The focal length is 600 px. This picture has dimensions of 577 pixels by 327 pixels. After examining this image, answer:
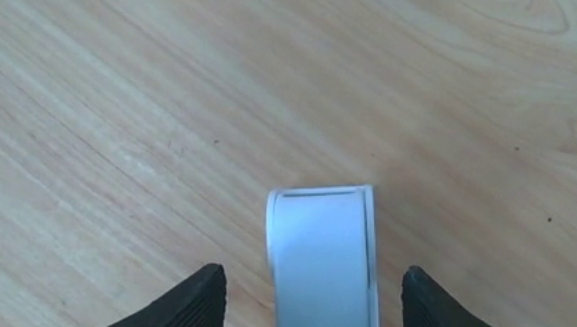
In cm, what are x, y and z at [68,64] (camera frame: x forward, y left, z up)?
(17.9, 6.3, 2.8)

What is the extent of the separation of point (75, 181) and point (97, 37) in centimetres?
4.2

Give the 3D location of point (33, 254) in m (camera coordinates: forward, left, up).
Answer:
(0.182, 0.076, -0.028)

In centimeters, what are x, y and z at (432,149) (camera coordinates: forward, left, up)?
(16.7, -4.1, 0.4)

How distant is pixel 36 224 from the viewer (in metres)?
0.182

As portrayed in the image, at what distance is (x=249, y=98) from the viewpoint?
0.567 ft

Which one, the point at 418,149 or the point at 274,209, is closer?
the point at 274,209

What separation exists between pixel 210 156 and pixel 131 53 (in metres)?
0.037

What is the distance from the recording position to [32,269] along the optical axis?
0.598 ft

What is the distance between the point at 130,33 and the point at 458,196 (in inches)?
4.13

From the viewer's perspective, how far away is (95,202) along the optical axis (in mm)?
179

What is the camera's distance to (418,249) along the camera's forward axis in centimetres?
16.8

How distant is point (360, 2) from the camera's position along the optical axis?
168 millimetres

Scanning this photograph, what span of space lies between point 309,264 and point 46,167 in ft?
0.308

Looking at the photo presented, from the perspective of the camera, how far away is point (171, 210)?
177 mm

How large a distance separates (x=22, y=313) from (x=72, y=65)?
7.6 centimetres

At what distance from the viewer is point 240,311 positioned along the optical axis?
0.175m

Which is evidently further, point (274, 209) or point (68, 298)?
point (68, 298)

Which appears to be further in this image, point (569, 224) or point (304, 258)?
point (569, 224)

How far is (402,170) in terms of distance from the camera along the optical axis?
0.551 ft
